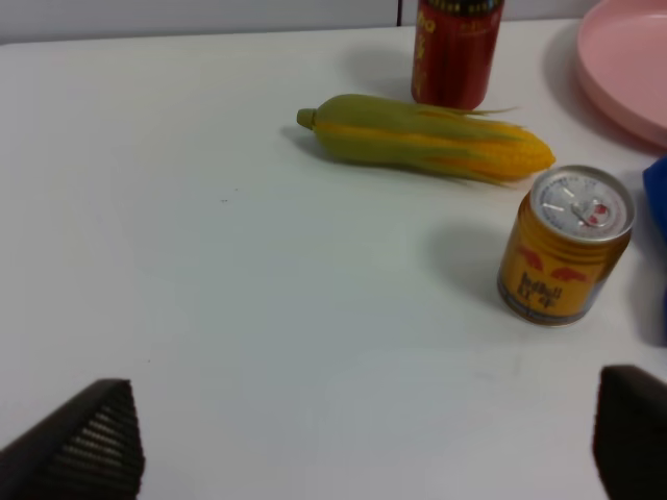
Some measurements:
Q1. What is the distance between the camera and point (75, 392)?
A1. About 38.0 centimetres from the camera.

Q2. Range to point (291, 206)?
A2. Roughly 47.6 centimetres.

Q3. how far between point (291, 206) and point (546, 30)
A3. It comes to 33.1 centimetres.

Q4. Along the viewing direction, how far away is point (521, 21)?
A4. Around 63.0 centimetres.

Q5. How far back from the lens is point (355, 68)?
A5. Depth: 58.8 centimetres.

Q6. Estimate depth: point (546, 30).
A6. It's about 61.9 centimetres away.

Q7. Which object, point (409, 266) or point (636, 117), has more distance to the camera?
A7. It would be point (636, 117).

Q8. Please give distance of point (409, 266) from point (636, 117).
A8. approx 22.9 centimetres

